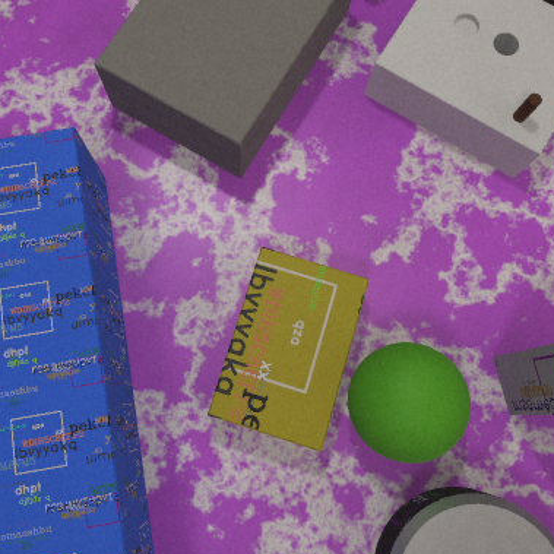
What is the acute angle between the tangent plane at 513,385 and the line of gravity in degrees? About 0 degrees.
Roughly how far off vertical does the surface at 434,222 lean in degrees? About 90 degrees.
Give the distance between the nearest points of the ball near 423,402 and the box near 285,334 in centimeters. About 0.4 centimetres.
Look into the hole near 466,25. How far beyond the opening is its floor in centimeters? About 0.4 centimetres.
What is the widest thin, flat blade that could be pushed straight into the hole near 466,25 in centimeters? About 1.4 centimetres.
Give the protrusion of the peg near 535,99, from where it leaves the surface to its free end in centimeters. About 1.8 centimetres.
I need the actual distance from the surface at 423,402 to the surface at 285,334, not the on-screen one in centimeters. About 7.3 centimetres.
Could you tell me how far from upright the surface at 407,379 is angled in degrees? About 66 degrees.
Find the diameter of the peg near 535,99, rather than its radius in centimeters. About 0.7 centimetres.
